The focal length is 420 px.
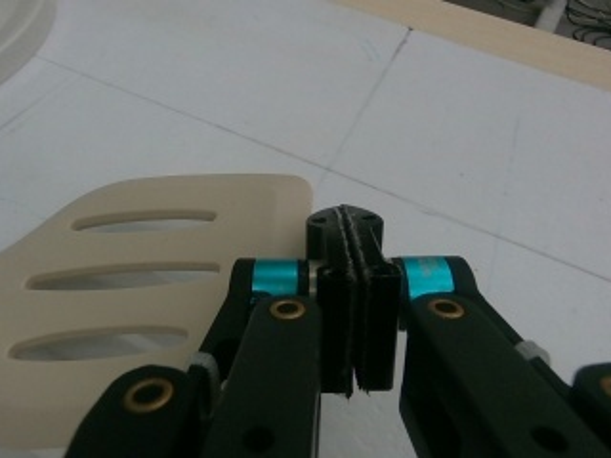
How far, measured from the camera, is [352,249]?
0.091m

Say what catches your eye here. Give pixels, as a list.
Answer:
- blade [123,287]

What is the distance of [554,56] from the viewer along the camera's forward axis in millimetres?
245

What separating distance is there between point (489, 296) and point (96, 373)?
12.5cm

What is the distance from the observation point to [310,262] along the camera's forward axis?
0.090m

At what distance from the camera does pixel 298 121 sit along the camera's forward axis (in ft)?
0.626

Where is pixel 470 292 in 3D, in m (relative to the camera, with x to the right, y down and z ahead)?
(0.033, 0.013, 0.082)

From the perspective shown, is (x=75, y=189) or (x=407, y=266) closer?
(x=407, y=266)

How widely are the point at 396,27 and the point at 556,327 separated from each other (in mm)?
187

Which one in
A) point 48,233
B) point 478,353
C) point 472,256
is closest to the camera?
point 478,353

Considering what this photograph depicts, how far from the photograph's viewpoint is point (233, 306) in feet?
0.265

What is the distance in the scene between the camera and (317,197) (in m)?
0.166

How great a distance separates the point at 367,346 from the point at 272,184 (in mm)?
96

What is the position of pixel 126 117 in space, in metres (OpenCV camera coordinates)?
(-0.079, -0.050, 0.182)

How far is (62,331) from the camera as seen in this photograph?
0.108m

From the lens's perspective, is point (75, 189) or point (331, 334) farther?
point (75, 189)

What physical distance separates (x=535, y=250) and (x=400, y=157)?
0.066 meters

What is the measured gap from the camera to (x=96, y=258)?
0.128 metres
